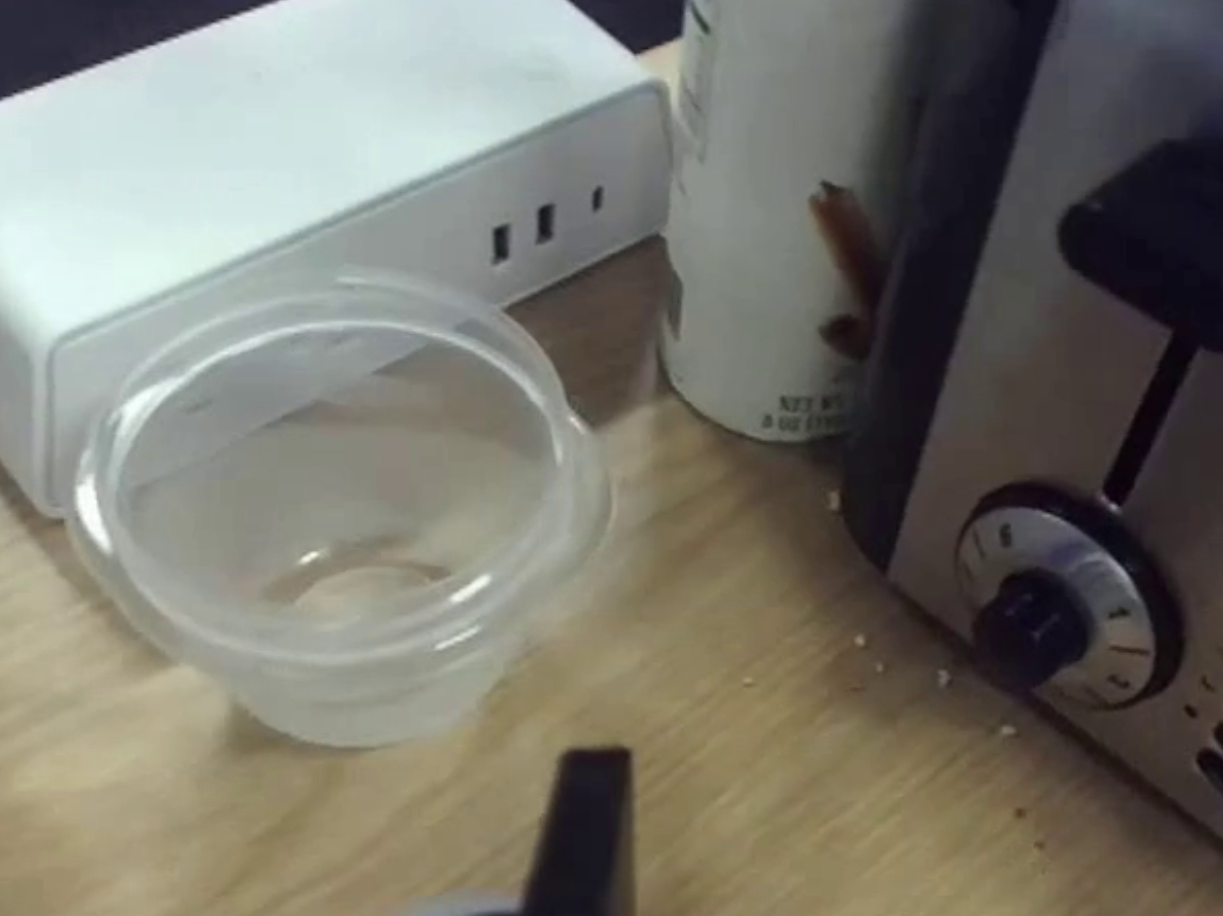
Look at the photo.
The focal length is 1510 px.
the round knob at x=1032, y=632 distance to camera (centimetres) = 28
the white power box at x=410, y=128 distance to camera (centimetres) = 35
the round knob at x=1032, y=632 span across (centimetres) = 2
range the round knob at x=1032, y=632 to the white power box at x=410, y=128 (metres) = 0.19
